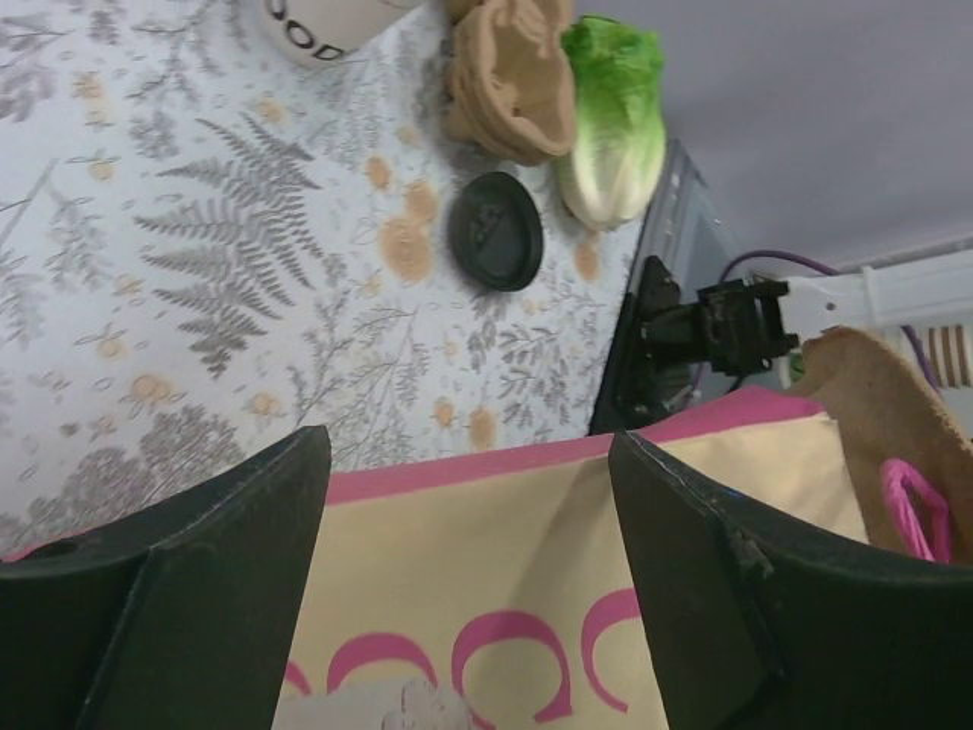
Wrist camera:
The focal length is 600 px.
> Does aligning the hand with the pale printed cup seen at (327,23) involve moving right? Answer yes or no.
no
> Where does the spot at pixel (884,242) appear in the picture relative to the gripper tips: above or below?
above
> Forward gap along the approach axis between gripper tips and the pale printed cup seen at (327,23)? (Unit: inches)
11.4 inches
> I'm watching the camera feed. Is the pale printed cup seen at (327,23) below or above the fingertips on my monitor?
above
